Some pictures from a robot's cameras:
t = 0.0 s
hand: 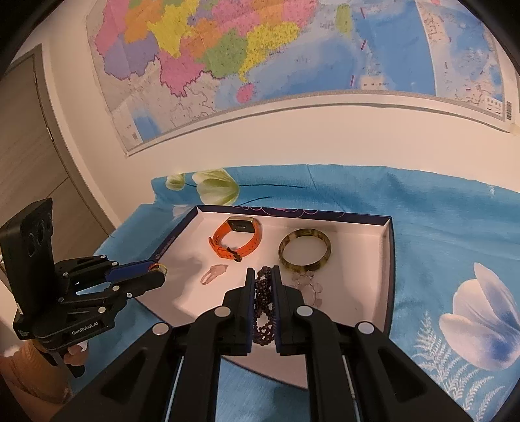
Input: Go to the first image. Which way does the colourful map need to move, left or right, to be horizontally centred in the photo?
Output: right
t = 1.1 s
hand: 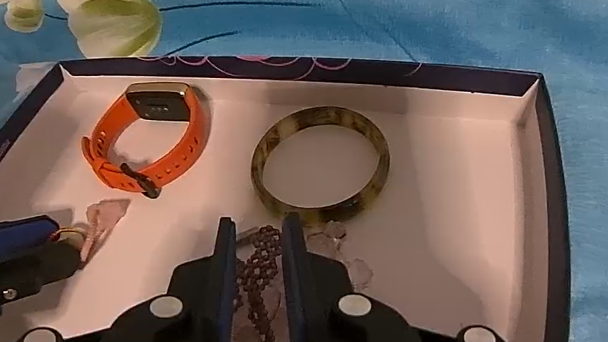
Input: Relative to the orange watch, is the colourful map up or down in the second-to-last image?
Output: up
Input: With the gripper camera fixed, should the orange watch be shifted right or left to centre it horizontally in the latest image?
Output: right
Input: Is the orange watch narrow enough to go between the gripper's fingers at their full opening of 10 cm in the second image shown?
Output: yes
